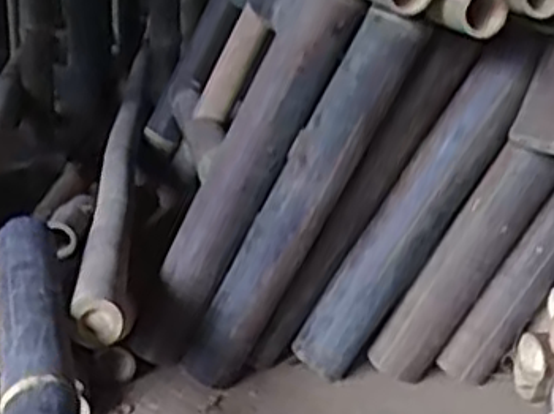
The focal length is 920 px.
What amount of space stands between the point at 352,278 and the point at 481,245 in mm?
158

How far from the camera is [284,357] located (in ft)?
3.86

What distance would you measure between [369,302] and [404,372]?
9.9cm

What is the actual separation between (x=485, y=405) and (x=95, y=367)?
48.3cm

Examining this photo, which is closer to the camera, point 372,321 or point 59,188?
point 372,321

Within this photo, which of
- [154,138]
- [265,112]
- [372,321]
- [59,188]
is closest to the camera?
[265,112]

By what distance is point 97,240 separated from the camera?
1.06 metres

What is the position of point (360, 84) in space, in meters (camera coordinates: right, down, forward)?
(0.086, -0.127, 0.987)

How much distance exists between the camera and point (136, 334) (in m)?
1.10

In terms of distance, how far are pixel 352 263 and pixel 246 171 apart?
0.19 m

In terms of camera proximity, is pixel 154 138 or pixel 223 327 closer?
pixel 223 327

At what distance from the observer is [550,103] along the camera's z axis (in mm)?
993

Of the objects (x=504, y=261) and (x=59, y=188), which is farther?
(x=59, y=188)

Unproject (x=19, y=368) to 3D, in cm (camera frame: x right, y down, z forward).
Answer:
(-22.6, 14.2, 78.6)

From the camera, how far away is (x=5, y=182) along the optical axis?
1.68 meters

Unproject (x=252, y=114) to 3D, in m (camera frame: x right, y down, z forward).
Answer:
(-0.029, -0.104, 1.057)

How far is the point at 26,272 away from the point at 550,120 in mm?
569

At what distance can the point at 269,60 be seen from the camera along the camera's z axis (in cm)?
106.6

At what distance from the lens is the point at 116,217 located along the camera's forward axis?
111.7cm

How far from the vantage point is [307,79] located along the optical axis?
3.400 ft

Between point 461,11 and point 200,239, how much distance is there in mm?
390

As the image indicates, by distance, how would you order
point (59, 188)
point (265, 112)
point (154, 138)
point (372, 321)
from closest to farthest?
point (265, 112)
point (372, 321)
point (59, 188)
point (154, 138)

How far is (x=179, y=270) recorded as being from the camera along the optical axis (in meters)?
1.09
